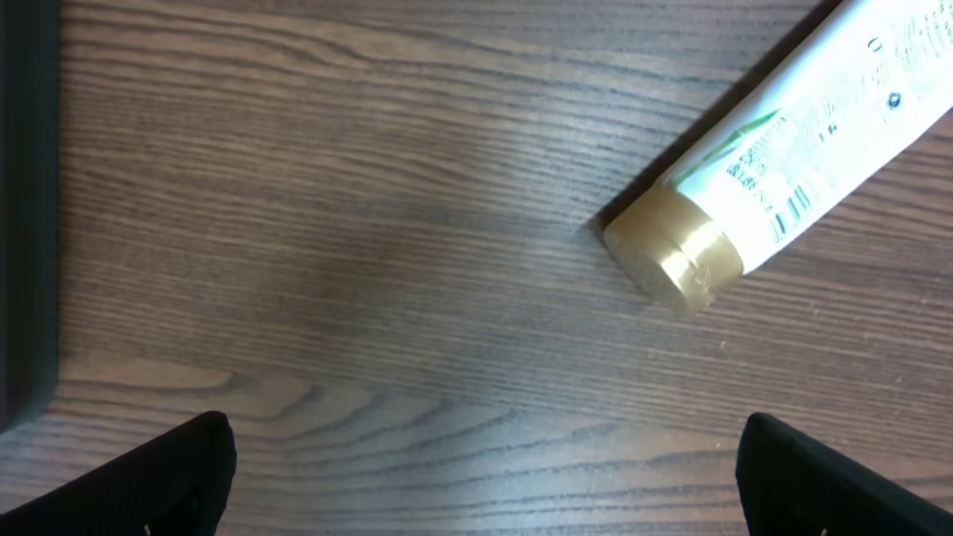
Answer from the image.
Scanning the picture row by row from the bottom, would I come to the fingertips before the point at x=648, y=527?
No.

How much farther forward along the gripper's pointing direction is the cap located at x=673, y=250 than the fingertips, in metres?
0.085 m.

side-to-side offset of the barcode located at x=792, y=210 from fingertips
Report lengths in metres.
Right by 0.113 m.

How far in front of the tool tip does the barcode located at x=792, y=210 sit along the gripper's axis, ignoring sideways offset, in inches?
3.7 in.

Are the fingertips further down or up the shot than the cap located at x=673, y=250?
Down.

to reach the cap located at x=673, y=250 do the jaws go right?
Yes.

